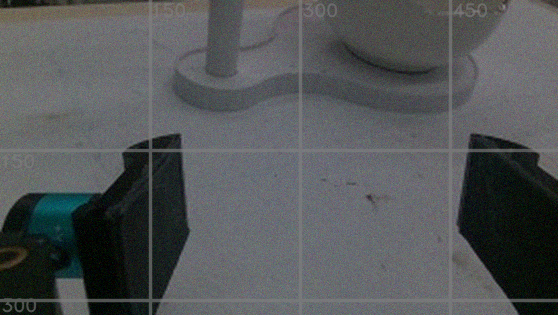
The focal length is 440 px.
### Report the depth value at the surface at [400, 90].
303mm.

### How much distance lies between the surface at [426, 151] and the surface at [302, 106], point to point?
84mm.

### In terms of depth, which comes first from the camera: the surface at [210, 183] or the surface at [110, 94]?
The surface at [210, 183].

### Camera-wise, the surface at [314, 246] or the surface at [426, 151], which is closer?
The surface at [314, 246].

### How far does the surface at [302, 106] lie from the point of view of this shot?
291mm.

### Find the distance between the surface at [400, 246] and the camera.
207mm.

